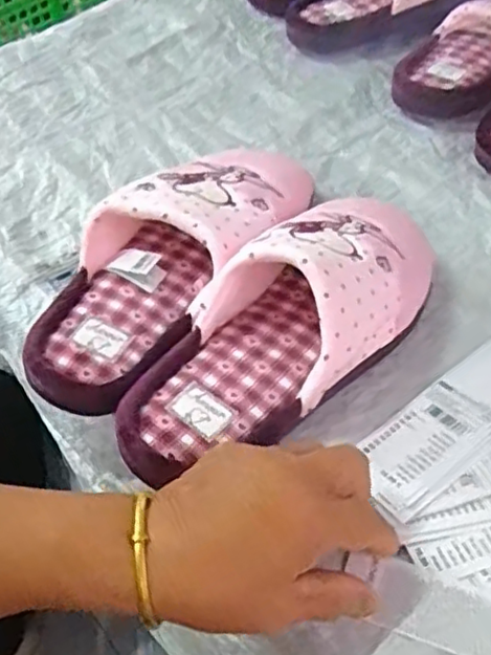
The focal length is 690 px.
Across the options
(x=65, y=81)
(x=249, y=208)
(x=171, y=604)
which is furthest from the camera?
(x=65, y=81)

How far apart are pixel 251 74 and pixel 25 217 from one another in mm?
271

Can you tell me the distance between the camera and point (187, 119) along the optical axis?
62.4 centimetres

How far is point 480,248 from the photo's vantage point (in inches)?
20.53

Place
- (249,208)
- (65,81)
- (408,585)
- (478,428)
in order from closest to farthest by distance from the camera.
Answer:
1. (408,585)
2. (478,428)
3. (249,208)
4. (65,81)

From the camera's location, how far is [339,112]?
62.6cm

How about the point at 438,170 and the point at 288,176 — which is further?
the point at 438,170

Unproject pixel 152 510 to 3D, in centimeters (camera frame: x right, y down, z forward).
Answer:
(-4.3, 8.5, 31.6)

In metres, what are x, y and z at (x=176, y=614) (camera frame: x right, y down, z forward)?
(-0.031, 0.127, 0.299)

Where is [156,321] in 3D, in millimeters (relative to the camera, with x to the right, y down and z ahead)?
(-58, -4, 443)

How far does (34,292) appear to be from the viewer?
1.585 ft

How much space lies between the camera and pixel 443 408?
431mm

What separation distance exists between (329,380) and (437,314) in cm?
12.2

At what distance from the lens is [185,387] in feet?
1.336

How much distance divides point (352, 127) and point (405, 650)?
0.431 metres

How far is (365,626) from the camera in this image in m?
0.348

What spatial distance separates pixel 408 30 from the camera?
665 mm

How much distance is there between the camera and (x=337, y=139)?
602 mm

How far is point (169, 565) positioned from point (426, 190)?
38.7 centimetres

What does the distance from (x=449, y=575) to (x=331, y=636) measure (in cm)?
7.1

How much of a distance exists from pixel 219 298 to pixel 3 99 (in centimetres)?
34.9

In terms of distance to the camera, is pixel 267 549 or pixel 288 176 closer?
pixel 267 549
